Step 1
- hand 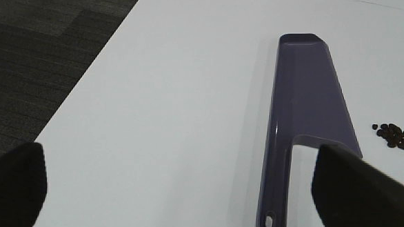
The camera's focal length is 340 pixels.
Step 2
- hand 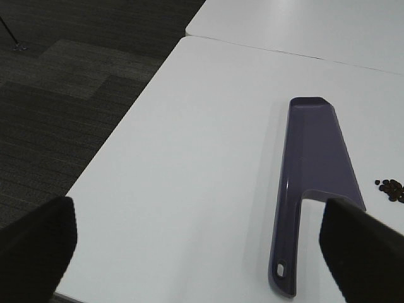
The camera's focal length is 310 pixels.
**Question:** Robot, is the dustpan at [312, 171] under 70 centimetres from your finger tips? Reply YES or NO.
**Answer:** YES

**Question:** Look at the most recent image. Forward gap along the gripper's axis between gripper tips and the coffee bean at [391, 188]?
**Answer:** 27.8 centimetres

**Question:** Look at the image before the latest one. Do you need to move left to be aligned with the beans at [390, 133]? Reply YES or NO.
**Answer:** NO

